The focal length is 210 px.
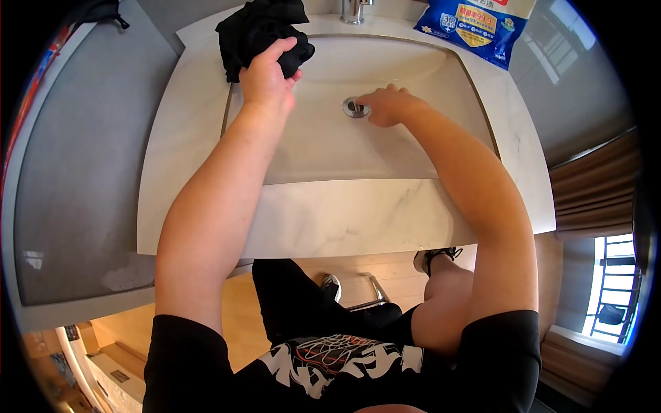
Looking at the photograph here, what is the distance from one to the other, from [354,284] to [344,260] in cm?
12.7

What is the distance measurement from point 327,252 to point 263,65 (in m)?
0.228

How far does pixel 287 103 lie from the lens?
228mm

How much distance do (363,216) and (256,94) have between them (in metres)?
0.188

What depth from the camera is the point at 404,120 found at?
26.9 cm

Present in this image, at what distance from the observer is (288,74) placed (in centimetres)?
23.4

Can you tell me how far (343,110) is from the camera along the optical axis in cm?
40.6

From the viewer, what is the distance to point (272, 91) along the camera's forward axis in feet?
0.662

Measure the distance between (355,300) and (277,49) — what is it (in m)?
1.010

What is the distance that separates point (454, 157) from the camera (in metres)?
0.207

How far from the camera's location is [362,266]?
39.47 inches

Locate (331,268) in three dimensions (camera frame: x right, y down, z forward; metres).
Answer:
(0.032, 0.234, 1.002)

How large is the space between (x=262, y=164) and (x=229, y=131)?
0.054m

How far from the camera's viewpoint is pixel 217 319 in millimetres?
192

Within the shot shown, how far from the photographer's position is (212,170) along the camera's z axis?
190mm

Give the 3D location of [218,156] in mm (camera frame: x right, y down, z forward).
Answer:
(-110, -66, 194)

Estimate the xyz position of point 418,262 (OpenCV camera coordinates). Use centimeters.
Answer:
(30.9, 13.9, 64.4)

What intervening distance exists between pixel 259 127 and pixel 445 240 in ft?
0.854
